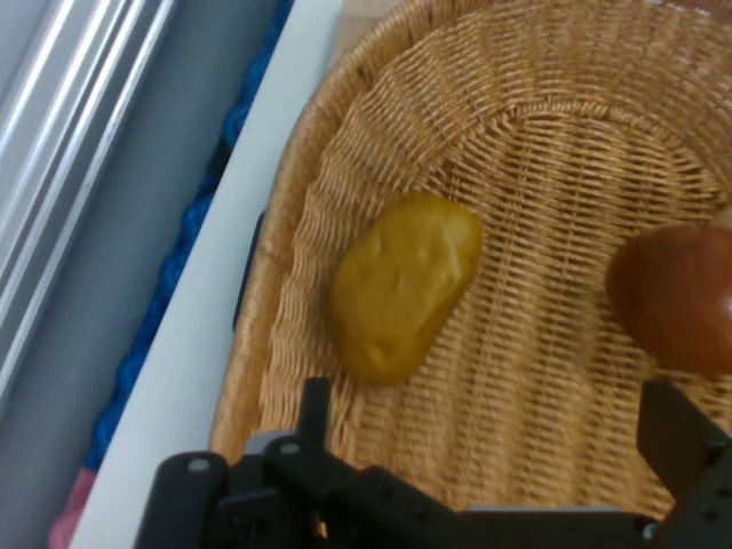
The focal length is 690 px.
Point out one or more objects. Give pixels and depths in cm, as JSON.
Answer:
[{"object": "potato", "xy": [402, 285], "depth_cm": 30.5}, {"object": "mushroom", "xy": [674, 295], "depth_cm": 28.3}]

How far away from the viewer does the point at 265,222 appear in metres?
0.29

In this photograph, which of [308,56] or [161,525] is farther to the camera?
[308,56]

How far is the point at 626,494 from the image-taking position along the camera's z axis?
32.0 centimetres

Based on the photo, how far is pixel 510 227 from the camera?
35.0 cm

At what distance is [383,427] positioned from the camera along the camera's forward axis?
13.50 inches

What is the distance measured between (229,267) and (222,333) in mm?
37

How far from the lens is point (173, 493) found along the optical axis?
0.374 feet

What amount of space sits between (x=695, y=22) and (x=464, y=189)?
12.9 centimetres

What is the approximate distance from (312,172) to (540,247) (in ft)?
0.40

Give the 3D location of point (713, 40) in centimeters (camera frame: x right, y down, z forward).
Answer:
(16.0, -10.8, 32.3)

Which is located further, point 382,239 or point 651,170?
point 651,170

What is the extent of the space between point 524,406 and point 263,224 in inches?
5.98

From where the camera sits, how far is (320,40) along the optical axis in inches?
15.95

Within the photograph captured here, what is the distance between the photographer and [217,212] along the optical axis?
15.64 inches

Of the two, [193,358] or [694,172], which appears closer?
[694,172]

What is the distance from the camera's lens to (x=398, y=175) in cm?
35.9

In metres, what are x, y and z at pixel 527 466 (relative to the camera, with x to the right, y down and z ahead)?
(0.076, 0.091, 0.329)
